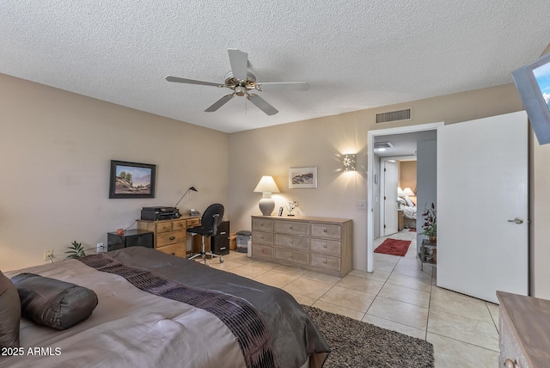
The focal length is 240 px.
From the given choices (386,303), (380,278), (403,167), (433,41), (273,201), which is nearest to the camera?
(433,41)

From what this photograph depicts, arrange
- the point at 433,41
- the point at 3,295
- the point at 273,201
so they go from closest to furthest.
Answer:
the point at 3,295 → the point at 433,41 → the point at 273,201

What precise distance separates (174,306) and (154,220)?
295 cm

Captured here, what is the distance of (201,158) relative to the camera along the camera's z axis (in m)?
5.03

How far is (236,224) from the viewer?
548 cm

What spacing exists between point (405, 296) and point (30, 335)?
131 inches

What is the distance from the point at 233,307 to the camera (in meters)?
1.23

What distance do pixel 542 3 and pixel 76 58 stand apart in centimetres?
392

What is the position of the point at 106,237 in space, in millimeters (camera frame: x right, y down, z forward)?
(-2499, 795, 3602)

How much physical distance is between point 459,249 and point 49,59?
5060mm

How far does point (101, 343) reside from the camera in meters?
0.90

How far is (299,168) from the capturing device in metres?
4.56

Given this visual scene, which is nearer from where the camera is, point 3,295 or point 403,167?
point 3,295

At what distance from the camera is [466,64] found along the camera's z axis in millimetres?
2520

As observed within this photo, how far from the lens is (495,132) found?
2.77 meters

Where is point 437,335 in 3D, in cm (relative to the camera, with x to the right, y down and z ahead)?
(144, 134, 215)

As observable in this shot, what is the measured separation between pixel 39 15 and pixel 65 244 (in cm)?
266

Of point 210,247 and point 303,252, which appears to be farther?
point 210,247

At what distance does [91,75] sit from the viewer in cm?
278

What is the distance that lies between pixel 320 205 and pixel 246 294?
3.13m

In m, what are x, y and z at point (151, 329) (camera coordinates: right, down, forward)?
(-0.51, 0.60, 1.00)

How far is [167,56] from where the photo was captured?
2385mm

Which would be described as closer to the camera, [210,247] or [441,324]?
[441,324]
